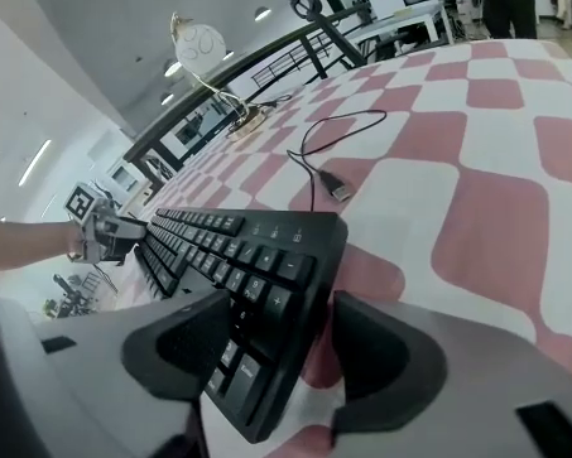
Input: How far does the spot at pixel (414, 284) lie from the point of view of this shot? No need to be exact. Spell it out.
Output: ninety-eight millimetres
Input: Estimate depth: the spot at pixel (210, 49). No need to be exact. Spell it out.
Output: three hundred thirty-one millimetres
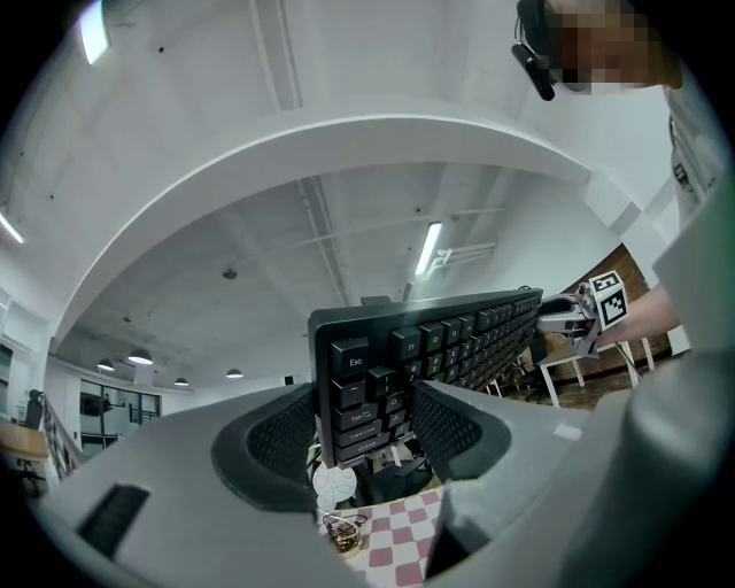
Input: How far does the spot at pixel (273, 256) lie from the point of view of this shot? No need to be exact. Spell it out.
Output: two thousand eight hundred eighty-three millimetres
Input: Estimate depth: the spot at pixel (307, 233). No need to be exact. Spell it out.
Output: two thousand six hundred eighty-seven millimetres
